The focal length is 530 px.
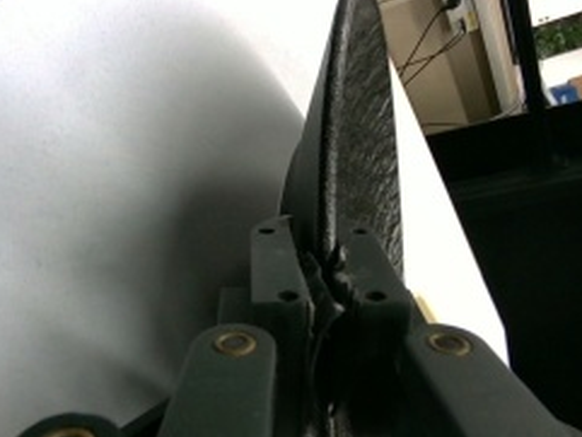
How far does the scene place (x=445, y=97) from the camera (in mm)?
1599

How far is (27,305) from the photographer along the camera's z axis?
10.9 centimetres

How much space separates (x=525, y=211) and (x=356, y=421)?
58.29 inches

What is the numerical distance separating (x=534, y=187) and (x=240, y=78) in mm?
1340

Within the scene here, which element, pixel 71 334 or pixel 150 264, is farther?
pixel 150 264

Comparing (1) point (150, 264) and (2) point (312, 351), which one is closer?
(2) point (312, 351)

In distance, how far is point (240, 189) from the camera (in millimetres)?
202

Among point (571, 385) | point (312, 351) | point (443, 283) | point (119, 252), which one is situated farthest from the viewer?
point (571, 385)

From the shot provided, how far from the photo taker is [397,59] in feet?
5.097

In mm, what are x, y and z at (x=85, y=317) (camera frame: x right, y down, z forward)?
(-49, 24, 123)

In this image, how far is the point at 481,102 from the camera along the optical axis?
158.8 cm

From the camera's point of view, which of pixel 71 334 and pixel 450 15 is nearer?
pixel 71 334

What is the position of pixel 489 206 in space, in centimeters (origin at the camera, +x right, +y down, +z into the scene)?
(53.0, -3.2, 143.5)

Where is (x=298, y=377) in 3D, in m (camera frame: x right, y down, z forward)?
(0.001, 0.025, 0.081)

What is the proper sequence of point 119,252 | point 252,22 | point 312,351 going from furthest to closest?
point 252,22
point 119,252
point 312,351

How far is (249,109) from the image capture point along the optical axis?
221mm

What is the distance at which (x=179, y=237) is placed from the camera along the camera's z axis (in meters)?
0.162

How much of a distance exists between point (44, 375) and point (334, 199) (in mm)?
74

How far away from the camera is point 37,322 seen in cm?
11.0

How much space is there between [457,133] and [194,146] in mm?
1408

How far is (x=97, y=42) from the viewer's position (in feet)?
0.472

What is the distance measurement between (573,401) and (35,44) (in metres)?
1.515

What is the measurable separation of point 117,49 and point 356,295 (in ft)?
0.359
